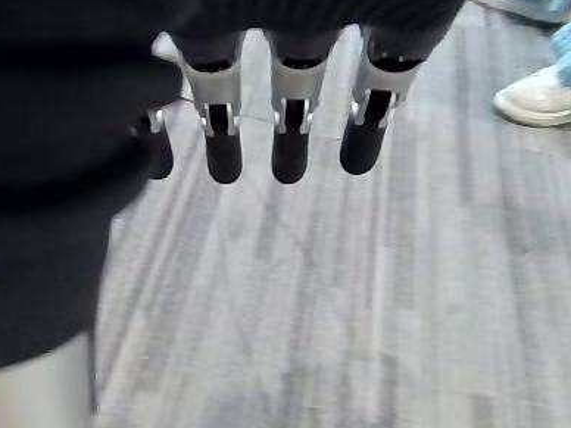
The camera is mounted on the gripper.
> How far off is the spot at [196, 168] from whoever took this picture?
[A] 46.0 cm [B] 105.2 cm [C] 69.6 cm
[C]
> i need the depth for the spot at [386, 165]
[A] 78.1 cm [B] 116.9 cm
[A]
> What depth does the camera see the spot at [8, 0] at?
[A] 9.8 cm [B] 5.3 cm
[B]
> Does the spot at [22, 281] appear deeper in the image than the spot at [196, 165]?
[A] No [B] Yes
[A]
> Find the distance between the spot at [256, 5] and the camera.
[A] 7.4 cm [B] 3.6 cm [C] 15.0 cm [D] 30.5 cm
[A]
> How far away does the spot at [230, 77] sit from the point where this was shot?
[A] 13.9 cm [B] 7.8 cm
[A]
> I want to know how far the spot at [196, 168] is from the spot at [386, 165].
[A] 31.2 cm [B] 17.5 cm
[A]
